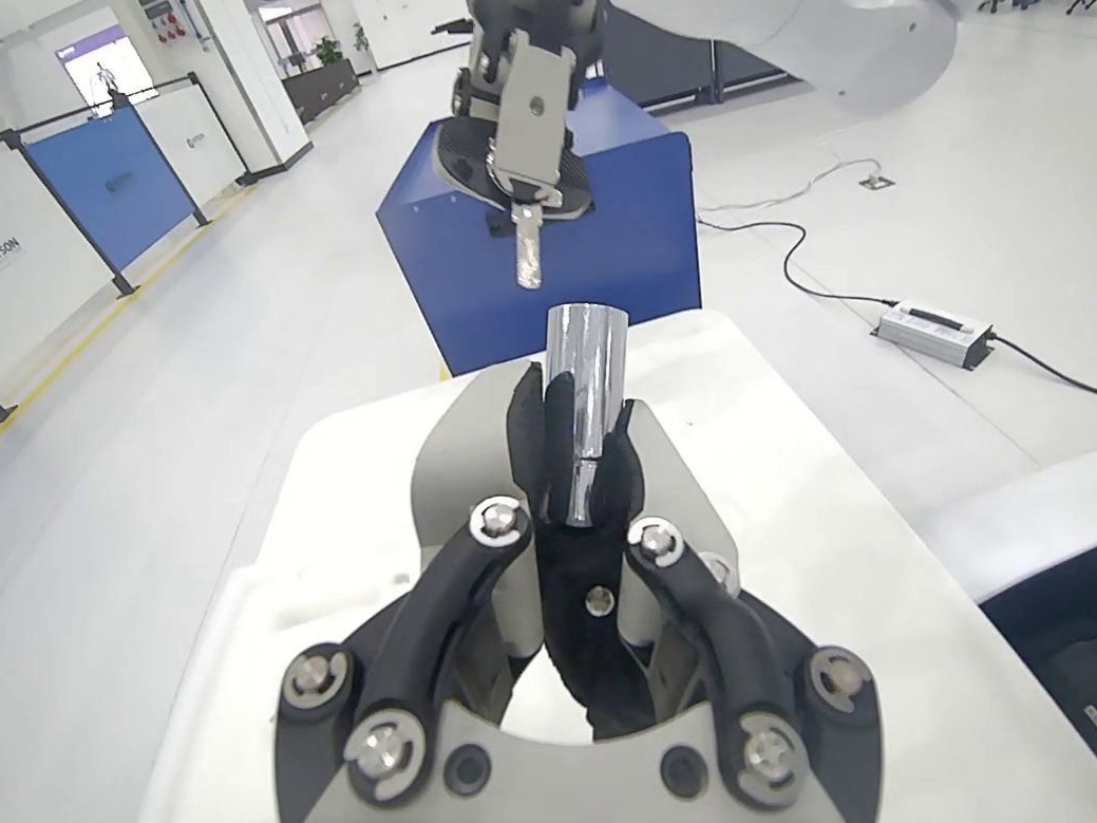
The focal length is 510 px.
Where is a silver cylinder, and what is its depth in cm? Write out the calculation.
Pixel: (586, 337)
Opposite edges: (577, 525), (588, 304)
Size in the image = sqrt((588 - 577)^2 + (525 - 304)^2) = 221 px
Physical size ≈ 5.1 cm
Depth = focal length * physical size / size in the image = 510 * 5.1 / 221 = 11.8 cm
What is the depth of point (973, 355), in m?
1.33
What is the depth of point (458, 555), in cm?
7.9
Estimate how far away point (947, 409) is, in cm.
125.6
